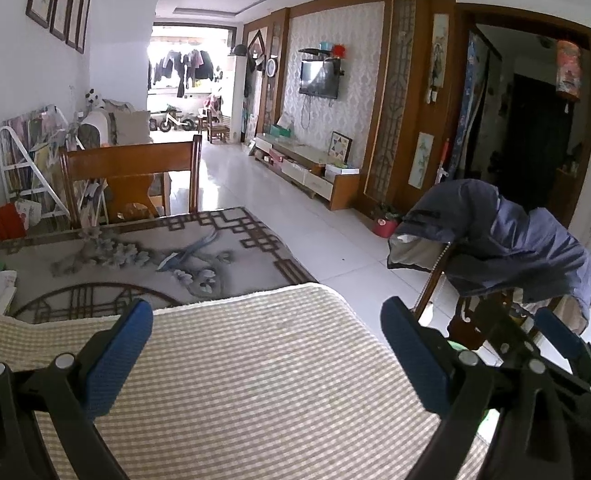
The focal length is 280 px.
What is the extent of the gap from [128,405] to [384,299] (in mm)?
1649

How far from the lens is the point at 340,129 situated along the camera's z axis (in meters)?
2.957

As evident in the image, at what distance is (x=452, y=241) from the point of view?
675 millimetres

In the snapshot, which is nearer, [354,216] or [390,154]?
[390,154]

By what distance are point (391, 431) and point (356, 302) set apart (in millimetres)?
1386

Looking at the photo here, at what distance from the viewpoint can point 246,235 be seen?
692 mm

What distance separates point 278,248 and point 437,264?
1.471 ft

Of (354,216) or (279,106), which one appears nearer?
(354,216)

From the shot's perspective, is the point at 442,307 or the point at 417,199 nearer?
the point at 442,307

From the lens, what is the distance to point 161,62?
3.939m

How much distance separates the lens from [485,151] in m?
2.570

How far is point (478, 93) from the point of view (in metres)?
1.991

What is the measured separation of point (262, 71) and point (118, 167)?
4168mm

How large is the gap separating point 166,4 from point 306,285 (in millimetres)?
4474

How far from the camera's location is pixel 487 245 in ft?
1.900

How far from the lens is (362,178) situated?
2.747 metres

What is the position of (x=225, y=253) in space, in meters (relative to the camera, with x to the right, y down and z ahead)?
(-0.156, 0.030, 0.613)

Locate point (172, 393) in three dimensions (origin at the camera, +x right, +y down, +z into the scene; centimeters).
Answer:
(-15.5, 20.8, 30.7)

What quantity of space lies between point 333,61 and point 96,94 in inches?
112.01

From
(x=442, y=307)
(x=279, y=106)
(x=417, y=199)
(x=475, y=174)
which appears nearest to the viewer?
(x=442, y=307)

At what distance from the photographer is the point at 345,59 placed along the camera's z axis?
8.546 feet

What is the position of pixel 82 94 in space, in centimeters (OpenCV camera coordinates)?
(-228.4, -155.4, 210.2)

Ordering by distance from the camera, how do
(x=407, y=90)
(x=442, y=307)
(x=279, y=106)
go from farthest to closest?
(x=279, y=106) → (x=407, y=90) → (x=442, y=307)
